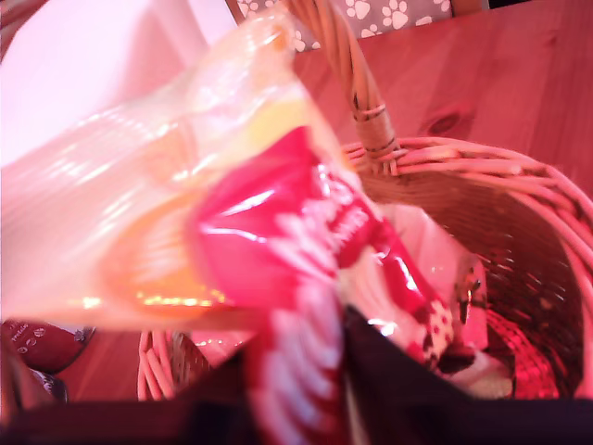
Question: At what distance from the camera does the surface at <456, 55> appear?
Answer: 40.1 centimeters

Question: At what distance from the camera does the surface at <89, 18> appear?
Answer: 50.7 centimeters

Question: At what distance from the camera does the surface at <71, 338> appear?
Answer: 43.1 centimeters

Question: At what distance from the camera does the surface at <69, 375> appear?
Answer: 43.0 centimeters

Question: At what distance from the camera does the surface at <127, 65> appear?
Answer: 54.8 centimeters

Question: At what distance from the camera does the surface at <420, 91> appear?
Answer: 39.7 centimeters

